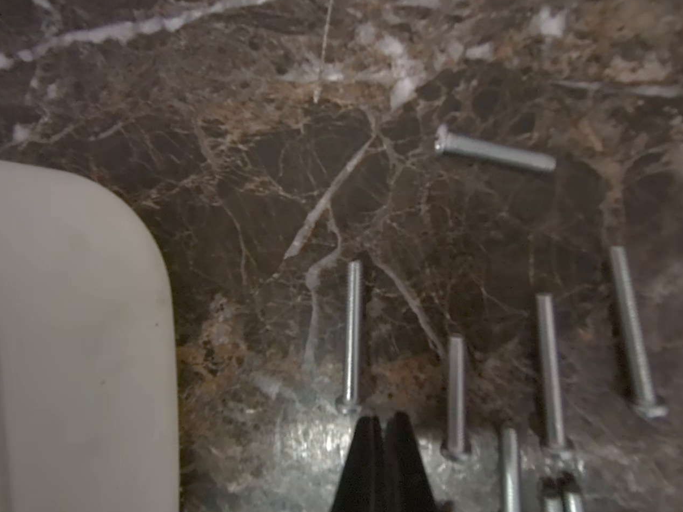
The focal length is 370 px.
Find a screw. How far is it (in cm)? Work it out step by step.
Pixel: (450, 143)
Edges: (436, 137), (551, 171)
Size in pixels = sqrt((551 - 436)^2 + (171 - 137)^2) = 120 px
Real size: about 3.3 cm
Distance = focal length * real size / size in pixels = 370 * 3.3 / 120 = 10.2 cm
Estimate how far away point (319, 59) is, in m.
0.112
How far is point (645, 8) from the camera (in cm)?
9.7
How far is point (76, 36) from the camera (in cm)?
12.5
